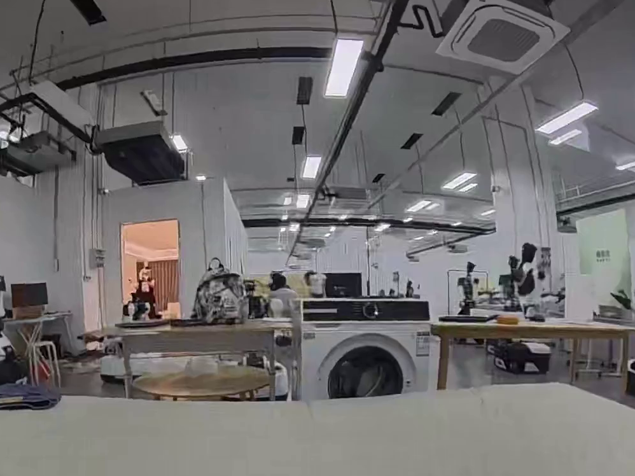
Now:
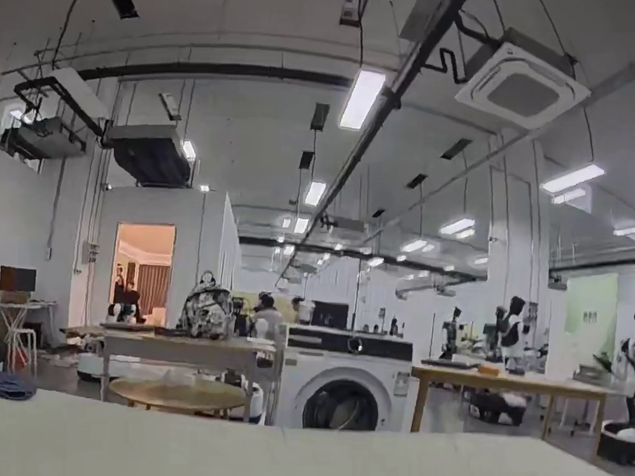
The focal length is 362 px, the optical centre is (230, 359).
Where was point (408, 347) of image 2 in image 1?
[424, 306]
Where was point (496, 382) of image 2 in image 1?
[517, 330]
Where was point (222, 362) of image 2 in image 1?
[241, 345]
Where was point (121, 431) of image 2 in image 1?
[148, 426]
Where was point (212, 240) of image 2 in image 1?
[216, 228]
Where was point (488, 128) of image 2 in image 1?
[474, 79]
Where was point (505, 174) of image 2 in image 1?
[499, 122]
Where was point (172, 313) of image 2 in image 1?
[185, 304]
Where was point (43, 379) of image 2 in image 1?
[68, 387]
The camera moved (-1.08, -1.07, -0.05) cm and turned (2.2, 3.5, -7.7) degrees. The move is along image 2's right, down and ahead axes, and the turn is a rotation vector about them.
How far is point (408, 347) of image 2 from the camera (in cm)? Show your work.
In image 1: (424, 306)
Lens distortion: too large to triangulate
Depth ~ 149.4 cm
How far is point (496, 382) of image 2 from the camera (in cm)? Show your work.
In image 1: (517, 330)
Lens distortion: too large to triangulate
Depth ~ 147.3 cm
